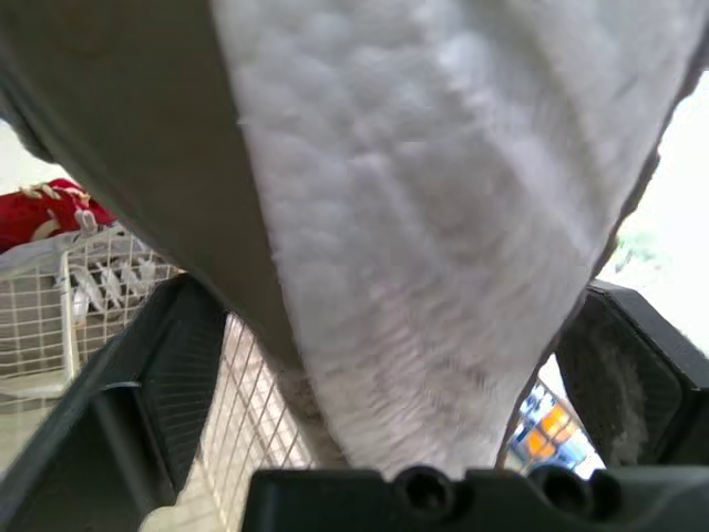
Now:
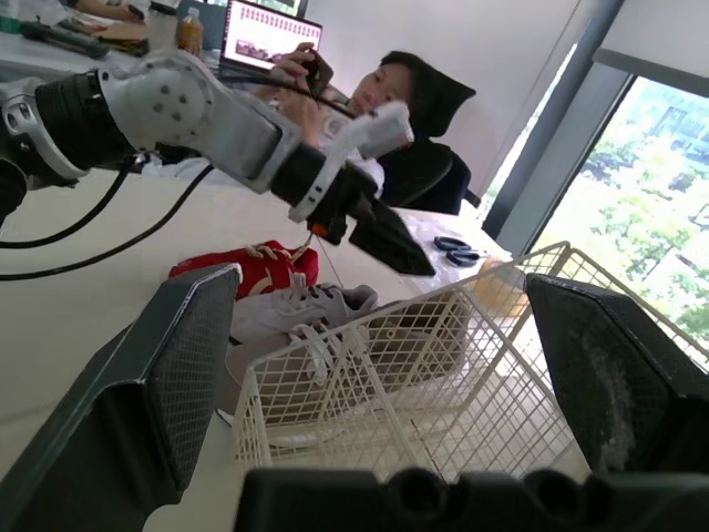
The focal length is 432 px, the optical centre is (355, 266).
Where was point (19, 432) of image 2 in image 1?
out of view
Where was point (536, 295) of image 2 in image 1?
on the gripper
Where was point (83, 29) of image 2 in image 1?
out of view
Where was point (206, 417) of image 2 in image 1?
on the gripper
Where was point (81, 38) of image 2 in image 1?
out of view
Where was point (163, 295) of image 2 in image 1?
on the gripper
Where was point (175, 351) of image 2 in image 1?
on the gripper
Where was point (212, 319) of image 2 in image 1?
on the gripper
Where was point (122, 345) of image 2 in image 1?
on the gripper
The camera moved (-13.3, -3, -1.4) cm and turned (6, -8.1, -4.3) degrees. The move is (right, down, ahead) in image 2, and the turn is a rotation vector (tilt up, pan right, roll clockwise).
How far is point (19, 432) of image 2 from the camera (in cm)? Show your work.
In image 1: out of view, so can't triangulate
Depth ≈ 30.0 cm
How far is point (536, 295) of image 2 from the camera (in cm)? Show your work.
In image 1: it moves with the camera, so can't triangulate
Depth ≈ 9.6 cm
